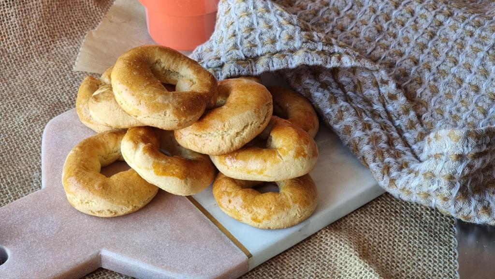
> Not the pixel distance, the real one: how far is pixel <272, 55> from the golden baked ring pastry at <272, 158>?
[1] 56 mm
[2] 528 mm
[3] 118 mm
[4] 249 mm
3
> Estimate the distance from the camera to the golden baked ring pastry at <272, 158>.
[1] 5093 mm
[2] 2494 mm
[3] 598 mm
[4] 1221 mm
3
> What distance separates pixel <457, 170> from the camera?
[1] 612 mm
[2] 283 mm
1
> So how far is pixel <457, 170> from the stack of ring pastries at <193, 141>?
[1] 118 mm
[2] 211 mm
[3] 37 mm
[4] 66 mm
2
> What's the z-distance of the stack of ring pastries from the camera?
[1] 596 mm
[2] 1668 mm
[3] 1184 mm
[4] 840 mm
1
